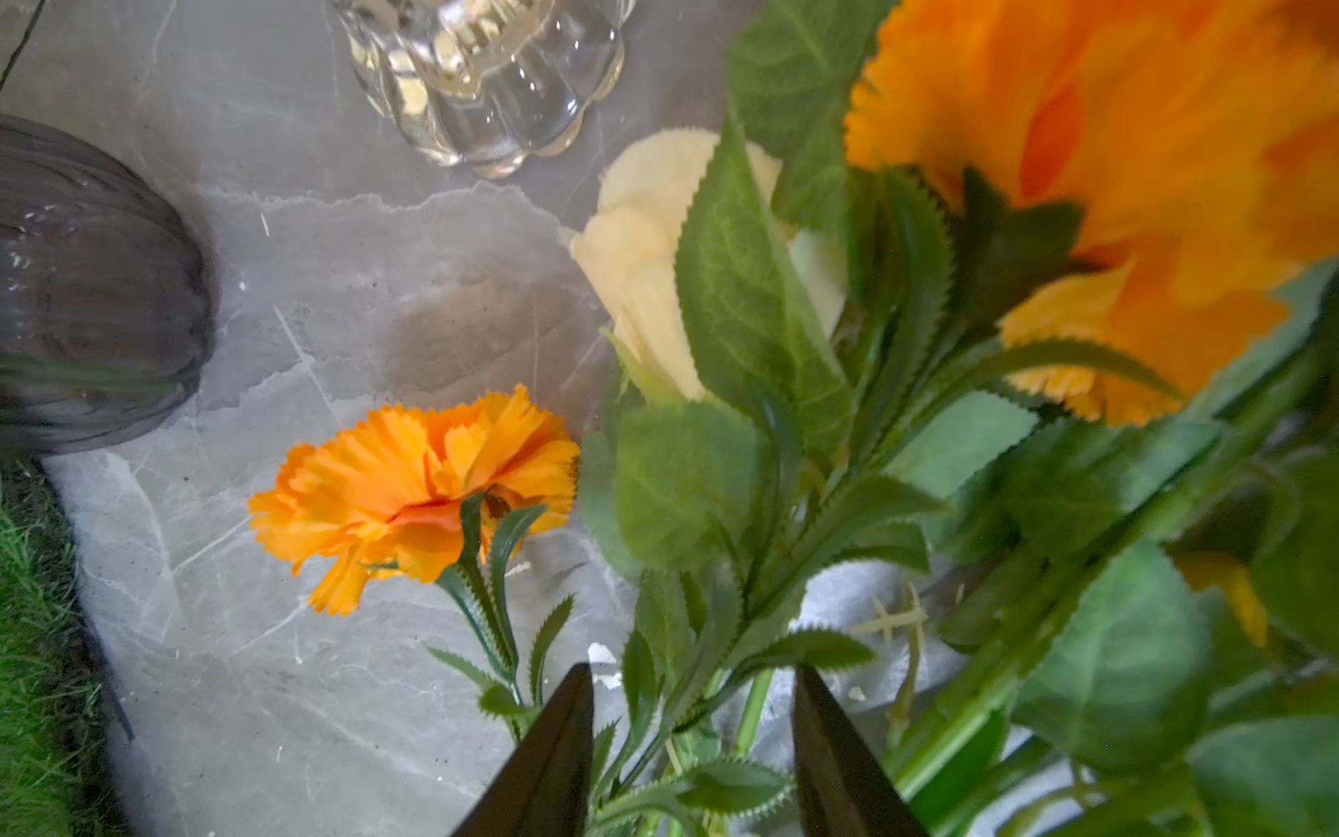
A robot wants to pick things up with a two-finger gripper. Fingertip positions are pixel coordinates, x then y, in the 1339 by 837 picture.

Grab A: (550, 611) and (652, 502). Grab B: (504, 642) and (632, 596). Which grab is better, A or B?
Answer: B

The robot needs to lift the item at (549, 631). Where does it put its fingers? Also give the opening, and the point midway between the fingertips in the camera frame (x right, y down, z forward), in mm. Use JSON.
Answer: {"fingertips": [[524, 598], [601, 643]], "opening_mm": 29, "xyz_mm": [-41, 62, 156]}

